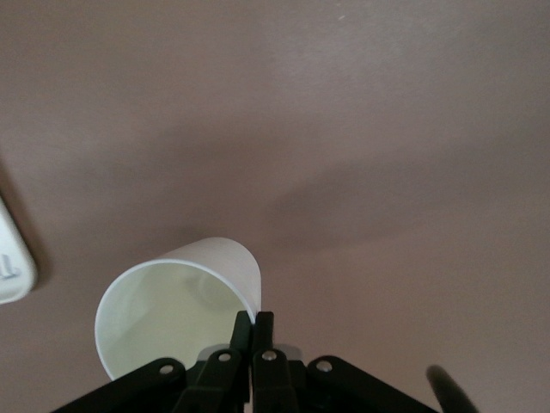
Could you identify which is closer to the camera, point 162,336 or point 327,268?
point 162,336

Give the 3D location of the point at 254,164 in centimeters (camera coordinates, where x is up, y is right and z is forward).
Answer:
(3.6, -1.9, 28.2)

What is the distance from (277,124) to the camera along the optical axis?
0.272m

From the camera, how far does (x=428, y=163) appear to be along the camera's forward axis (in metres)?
0.281

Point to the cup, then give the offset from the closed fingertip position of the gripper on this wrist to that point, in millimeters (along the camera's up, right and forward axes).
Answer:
(171, 318), offset (-6, -52, 34)

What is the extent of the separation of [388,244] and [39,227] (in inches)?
12.52

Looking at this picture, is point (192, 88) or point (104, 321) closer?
point (104, 321)

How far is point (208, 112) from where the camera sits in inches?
10.59

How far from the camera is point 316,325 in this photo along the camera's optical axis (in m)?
0.331

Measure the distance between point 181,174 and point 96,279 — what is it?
0.136 m

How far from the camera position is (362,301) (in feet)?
1.057

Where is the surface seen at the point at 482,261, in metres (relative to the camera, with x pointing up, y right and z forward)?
(-0.051, 0.193, 0.309)

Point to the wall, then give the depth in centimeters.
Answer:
(253,320), 14.8 centimeters

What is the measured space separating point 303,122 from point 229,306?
0.154m

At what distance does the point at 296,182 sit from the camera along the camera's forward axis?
0.940 feet

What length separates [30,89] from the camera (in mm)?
263

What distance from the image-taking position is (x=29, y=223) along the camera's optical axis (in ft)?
0.977

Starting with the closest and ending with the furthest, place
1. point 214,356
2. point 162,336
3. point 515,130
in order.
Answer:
point 214,356
point 162,336
point 515,130

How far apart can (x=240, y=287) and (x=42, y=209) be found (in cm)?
24.2
